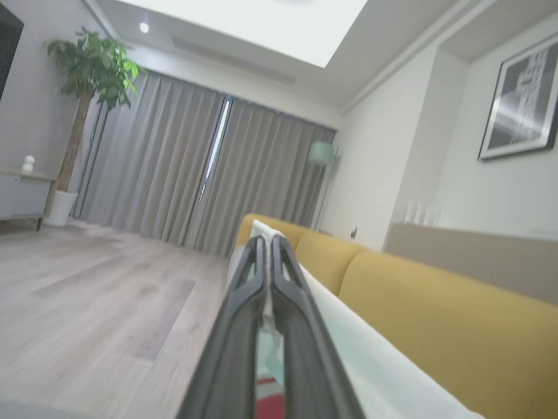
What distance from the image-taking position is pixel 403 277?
119.7cm

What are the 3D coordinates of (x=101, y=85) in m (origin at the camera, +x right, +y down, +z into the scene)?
(-1.733, -1.216, 2.703)

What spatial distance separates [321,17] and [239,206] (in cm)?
220.6

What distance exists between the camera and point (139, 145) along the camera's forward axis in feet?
11.471

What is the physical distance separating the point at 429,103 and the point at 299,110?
201.1 centimetres

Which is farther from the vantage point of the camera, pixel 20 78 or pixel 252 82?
pixel 252 82

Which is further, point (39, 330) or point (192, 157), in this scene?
point (192, 157)

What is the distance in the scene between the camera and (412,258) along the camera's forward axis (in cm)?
163.9

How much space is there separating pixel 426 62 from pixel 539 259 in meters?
1.691

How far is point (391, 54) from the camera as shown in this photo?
2.605 meters

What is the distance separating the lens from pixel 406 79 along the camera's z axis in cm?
235.7

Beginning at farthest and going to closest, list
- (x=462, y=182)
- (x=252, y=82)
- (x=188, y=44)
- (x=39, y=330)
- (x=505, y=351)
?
1. (x=252, y=82)
2. (x=188, y=44)
3. (x=462, y=182)
4. (x=39, y=330)
5. (x=505, y=351)

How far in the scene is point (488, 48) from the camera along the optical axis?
1875 millimetres

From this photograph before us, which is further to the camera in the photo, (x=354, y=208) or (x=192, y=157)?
(x=192, y=157)

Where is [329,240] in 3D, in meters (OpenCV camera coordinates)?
(0.382, 0.236, 2.164)

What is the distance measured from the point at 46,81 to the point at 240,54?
1.938m

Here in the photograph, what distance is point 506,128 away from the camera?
5.125 feet

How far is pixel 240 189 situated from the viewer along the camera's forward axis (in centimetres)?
370.4

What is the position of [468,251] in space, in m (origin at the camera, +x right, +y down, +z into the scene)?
(0.841, 0.188, 1.275)

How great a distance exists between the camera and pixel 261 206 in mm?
3744

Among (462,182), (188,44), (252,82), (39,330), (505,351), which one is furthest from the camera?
(252,82)

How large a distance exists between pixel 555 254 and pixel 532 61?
3.872ft

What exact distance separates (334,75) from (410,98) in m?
1.213
